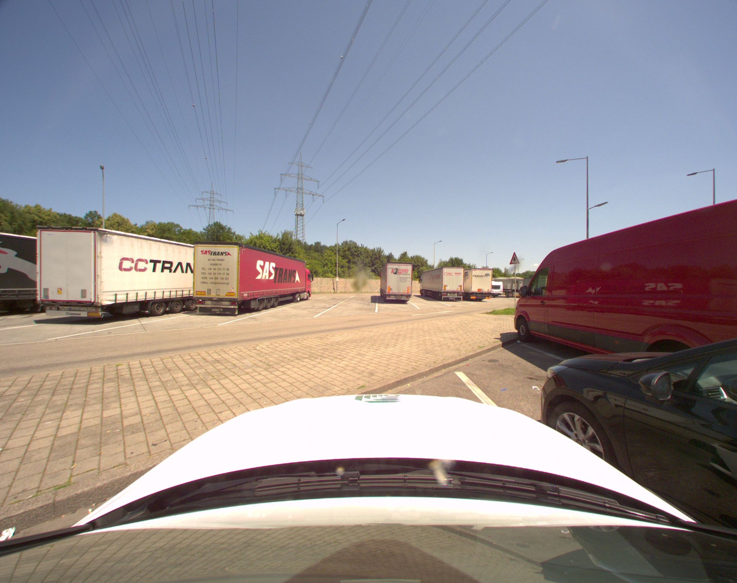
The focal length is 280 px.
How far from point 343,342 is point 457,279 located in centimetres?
2691

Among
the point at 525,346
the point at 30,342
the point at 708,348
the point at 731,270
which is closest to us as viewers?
the point at 708,348

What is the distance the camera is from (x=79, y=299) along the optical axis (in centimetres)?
1149

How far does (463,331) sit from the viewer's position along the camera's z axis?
366 inches

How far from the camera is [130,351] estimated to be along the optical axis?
694 cm

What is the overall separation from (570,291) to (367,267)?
52.3m

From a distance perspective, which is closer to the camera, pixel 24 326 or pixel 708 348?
pixel 708 348

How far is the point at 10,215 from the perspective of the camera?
7161cm

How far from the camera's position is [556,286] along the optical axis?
6386 mm

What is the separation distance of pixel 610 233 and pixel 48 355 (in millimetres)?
12419

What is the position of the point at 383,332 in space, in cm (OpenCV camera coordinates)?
(33, 135, 882)

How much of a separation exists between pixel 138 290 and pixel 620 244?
58.6ft

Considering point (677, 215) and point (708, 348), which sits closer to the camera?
point (708, 348)

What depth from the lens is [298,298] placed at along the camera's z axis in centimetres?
2664

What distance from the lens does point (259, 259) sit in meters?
17.5

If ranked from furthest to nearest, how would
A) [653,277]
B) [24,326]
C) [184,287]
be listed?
[184,287] → [24,326] → [653,277]

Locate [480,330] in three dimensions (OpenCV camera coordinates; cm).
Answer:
(362, 136, 939)

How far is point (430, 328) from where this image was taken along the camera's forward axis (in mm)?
9906

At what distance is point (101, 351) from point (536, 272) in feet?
38.0

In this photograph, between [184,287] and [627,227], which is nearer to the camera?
[627,227]

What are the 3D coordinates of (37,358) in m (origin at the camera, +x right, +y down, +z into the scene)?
(-7.58, 1.54, 6.23)

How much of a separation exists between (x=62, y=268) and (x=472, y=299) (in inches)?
1414

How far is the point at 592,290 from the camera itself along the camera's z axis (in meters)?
5.18
